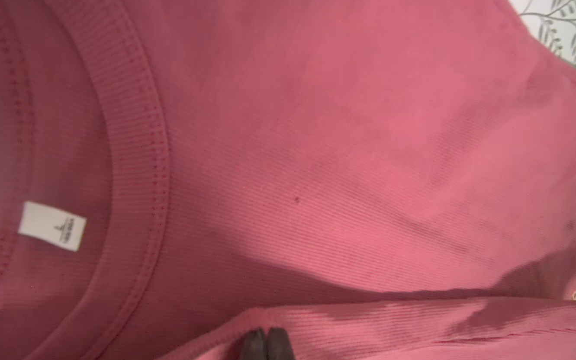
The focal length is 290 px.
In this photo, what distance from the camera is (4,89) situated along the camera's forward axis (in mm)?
71

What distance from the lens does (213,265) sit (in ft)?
0.34

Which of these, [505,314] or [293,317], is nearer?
[293,317]

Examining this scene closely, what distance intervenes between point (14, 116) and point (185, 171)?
0.147 ft

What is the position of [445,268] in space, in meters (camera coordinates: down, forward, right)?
(0.045, 0.161, 0.085)

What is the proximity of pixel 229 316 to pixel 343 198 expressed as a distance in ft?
0.20

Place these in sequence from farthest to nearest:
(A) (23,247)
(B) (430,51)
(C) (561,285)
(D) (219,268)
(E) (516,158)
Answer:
(C) (561,285), (E) (516,158), (B) (430,51), (D) (219,268), (A) (23,247)

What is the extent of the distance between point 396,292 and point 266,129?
0.10m

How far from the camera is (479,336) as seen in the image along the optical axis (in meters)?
0.18

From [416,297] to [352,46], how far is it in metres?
0.12

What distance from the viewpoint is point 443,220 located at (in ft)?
0.50

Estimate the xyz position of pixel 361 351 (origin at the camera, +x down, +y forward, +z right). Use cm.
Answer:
(7.5, 13.7, 3.4)

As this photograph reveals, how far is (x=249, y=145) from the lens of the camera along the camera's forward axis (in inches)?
3.93

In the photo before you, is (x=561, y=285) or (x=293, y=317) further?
(x=561, y=285)

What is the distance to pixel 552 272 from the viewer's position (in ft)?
0.73

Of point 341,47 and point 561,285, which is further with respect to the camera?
point 561,285

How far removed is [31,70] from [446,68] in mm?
155

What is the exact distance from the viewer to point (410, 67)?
12.6cm

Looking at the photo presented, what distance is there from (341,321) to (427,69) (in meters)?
0.11

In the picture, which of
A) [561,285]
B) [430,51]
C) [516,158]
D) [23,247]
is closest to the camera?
[23,247]

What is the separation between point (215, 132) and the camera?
0.09m

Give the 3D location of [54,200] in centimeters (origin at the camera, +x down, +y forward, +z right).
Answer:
(0.6, 7.9, -6.6)

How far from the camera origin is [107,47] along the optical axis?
7.8 cm
